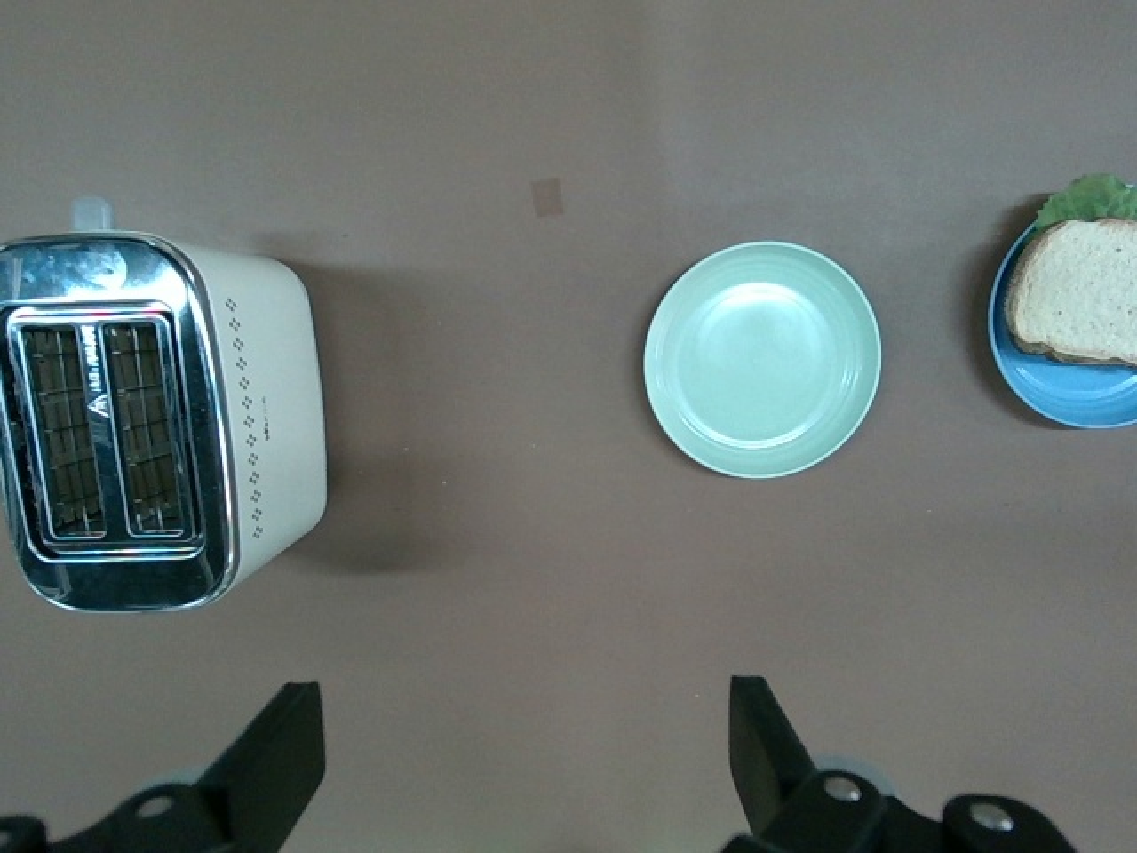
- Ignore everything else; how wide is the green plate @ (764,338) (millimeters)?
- approximately 200 millimeters
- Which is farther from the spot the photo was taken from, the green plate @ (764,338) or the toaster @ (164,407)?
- the green plate
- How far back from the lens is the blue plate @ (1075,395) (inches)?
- approximately 23.1 inches
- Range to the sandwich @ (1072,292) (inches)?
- approximately 21.8 inches
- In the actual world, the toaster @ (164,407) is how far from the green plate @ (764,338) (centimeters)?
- approximately 46.8 centimeters
